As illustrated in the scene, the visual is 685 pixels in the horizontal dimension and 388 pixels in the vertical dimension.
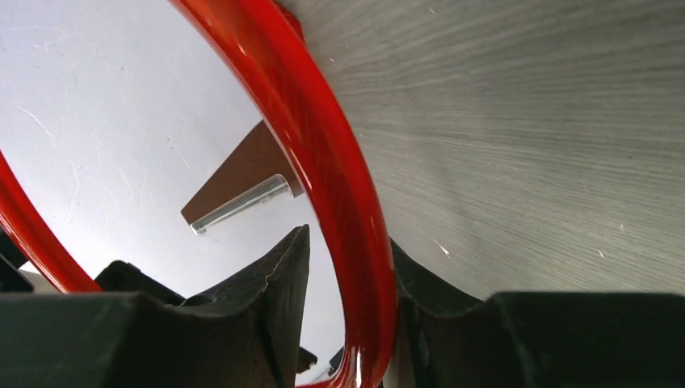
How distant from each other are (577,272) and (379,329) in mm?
140

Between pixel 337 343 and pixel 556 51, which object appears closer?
pixel 556 51

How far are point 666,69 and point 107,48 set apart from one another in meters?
0.62

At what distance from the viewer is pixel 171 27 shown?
20.72 inches

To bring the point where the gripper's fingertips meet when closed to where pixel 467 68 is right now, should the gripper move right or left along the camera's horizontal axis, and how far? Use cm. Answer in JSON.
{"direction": "right", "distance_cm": 5.6}

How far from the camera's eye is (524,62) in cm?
12.5

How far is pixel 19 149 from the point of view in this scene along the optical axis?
19.33 inches

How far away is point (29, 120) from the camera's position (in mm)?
488

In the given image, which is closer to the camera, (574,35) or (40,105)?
(574,35)

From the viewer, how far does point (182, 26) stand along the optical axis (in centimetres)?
53.2

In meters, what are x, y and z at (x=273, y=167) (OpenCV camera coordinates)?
(-0.091, -0.035, 0.446)

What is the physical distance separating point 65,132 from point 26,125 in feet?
0.14

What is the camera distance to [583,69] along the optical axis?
0.11m

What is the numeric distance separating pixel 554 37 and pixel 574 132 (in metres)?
0.04

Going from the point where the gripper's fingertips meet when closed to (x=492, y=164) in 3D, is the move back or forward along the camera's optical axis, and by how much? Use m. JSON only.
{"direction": "forward", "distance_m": 0.029}

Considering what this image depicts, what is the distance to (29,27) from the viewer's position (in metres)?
0.47

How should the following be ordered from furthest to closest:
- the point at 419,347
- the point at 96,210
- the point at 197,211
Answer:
the point at 96,210 → the point at 197,211 → the point at 419,347

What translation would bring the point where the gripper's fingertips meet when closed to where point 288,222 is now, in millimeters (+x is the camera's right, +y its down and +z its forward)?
(-105, 36, 526)

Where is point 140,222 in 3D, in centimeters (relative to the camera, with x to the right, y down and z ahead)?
(-33.8, 4.6, 57.3)

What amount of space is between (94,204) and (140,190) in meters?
0.07

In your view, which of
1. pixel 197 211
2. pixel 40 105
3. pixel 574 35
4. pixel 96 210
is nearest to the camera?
pixel 574 35

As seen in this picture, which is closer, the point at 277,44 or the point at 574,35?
the point at 277,44

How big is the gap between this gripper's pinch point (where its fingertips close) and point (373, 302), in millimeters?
70

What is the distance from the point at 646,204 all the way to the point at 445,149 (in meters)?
0.10

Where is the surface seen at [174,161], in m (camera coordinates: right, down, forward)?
(-0.279, -0.056, 0.572)

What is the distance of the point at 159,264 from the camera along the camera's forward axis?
1.970 feet

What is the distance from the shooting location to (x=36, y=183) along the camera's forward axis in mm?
508
